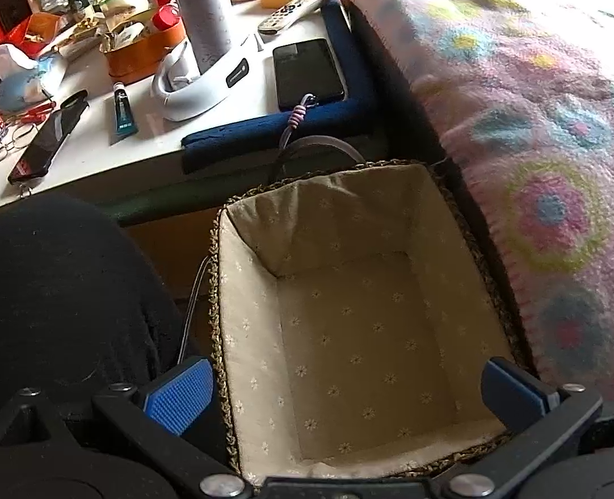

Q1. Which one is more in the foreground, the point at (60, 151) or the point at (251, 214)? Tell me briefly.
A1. The point at (251, 214).

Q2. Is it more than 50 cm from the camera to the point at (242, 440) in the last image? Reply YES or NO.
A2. NO

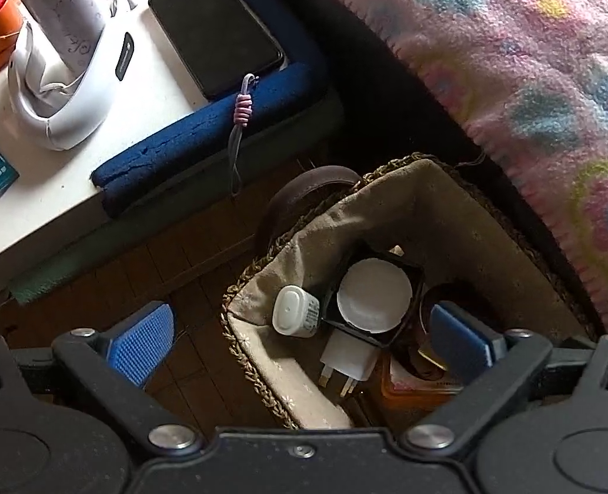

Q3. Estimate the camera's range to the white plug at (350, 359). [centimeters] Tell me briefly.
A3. Looks like 31.2 cm.

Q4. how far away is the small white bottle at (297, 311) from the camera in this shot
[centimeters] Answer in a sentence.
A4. I'd say 27.0 cm.

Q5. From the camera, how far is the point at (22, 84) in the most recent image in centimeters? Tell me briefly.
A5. About 31.2 cm.

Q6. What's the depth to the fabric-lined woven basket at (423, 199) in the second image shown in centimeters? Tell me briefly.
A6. Approximately 30.4 cm.

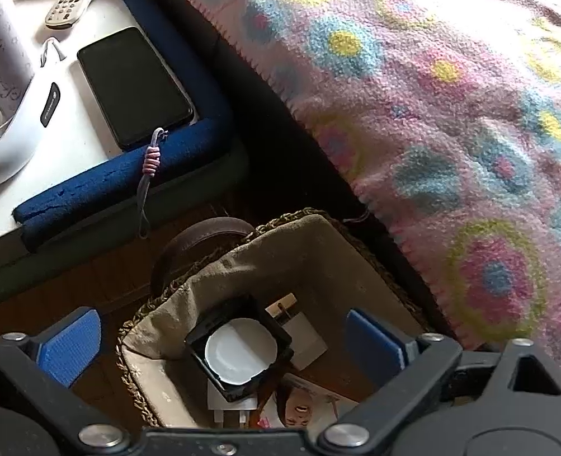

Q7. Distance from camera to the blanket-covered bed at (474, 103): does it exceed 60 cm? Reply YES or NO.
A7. NO

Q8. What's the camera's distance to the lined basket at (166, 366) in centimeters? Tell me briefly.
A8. Looks like 29.7 cm.

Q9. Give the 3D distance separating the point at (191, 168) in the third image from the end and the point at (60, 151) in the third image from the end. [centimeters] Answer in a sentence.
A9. It comes to 22.4 cm.

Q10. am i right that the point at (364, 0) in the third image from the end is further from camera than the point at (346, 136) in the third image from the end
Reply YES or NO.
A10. YES

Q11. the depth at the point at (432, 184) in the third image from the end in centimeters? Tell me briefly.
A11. About 31.3 cm.

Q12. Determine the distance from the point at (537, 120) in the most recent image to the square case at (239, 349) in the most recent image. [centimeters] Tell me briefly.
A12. Roughly 29.2 cm.

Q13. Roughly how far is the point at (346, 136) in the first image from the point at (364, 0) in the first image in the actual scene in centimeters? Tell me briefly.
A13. Straight line: 23.7 cm.

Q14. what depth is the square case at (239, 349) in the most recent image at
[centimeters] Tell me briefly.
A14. Looks like 31.4 cm.

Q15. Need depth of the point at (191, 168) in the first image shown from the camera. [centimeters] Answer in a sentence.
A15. I'd estimate 45.4 cm.

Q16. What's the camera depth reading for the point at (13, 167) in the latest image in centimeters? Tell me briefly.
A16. Close to 31.4 cm.

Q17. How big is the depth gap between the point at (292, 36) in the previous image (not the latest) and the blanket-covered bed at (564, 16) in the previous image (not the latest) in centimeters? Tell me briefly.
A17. Estimated 11.4 cm.

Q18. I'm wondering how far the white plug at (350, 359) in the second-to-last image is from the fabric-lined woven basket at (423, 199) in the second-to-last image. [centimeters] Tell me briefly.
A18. 12.7 cm

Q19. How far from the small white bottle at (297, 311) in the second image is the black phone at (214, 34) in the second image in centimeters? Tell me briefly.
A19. approx 24.9 cm

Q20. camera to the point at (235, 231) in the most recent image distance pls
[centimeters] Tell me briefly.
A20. 28.2 cm from the camera.

